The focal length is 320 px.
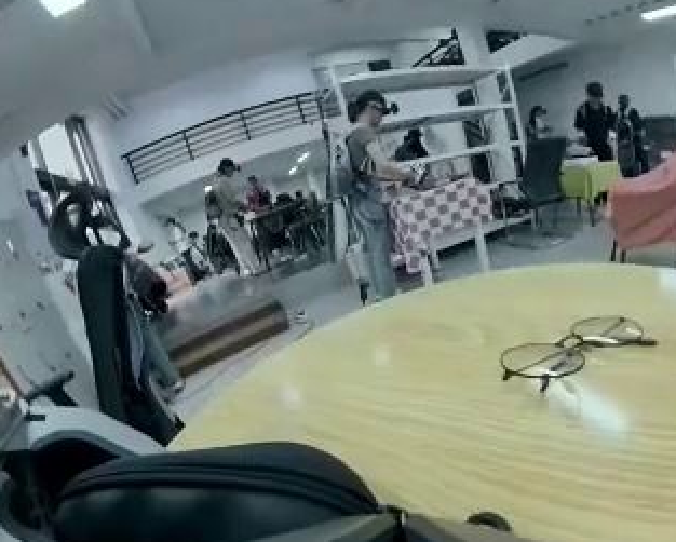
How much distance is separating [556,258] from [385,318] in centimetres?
262.8

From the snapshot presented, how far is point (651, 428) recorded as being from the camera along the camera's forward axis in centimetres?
10.7

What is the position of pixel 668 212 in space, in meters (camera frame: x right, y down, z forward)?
(1.739, -0.442, 1.255)

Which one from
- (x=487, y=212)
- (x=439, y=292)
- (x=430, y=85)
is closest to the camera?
(x=439, y=292)

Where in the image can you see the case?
(184, 493)

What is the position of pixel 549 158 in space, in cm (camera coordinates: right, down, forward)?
(178.8, -108.6, 251.9)

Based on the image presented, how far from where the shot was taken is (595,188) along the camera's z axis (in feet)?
9.11

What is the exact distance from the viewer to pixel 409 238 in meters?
2.06

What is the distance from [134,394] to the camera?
3.042 ft

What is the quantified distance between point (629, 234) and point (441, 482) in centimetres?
212.7

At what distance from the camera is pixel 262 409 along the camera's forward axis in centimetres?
27.2

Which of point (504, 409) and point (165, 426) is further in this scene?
point (165, 426)

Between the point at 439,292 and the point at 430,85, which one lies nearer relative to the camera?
the point at 439,292

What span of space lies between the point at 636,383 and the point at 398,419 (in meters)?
0.16

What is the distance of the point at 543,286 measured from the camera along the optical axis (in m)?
0.31

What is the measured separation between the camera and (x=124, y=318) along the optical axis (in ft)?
3.20

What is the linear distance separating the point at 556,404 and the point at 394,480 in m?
0.11

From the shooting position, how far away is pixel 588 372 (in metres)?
0.17
